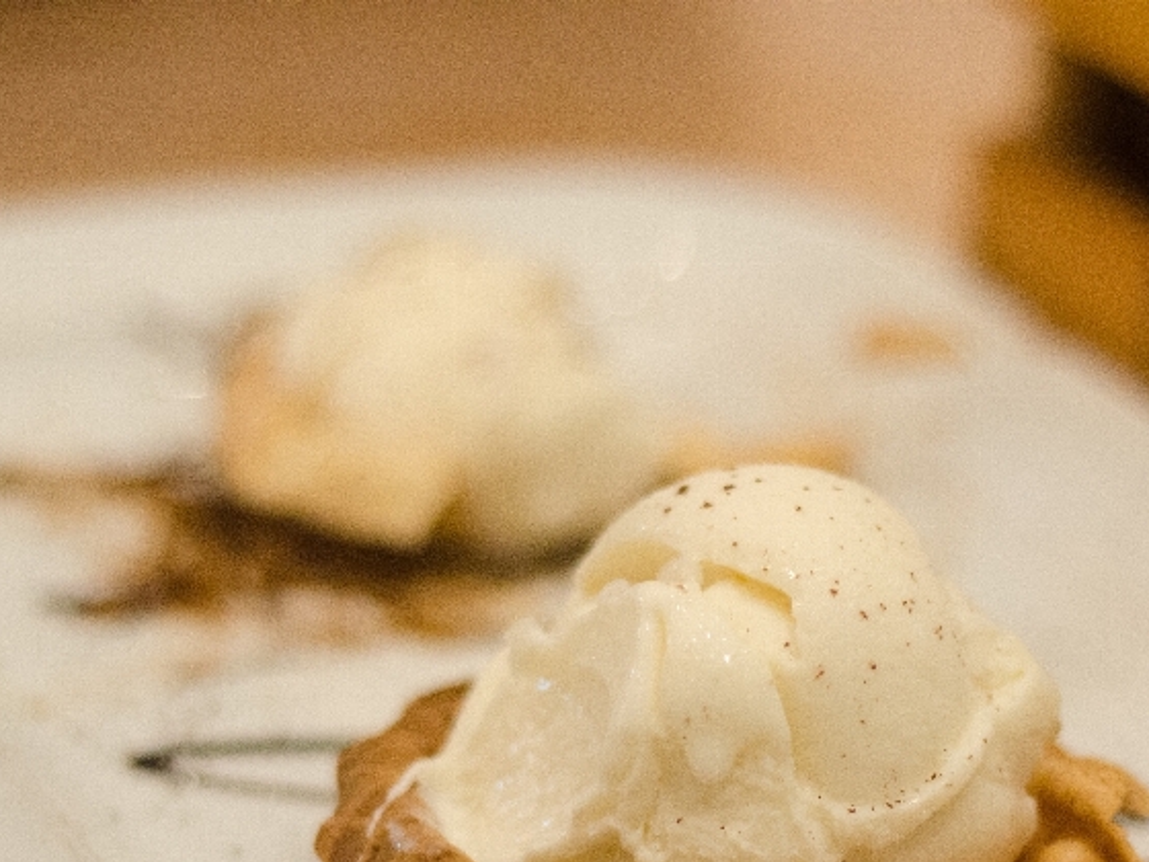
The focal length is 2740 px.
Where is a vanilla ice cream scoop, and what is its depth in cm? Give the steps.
Pixel: (756, 719)
Opposite edges: (454, 725), (1057, 725)
Apparent size = 1057 − 454 = 603 px
Real size ≈ 6.6 cm
Depth = focal length × real size / apparent size = 2740 × 6.6 / 603 = 30.0 cm
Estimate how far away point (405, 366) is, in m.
0.413
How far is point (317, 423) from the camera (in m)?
0.413
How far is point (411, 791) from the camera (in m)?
0.309
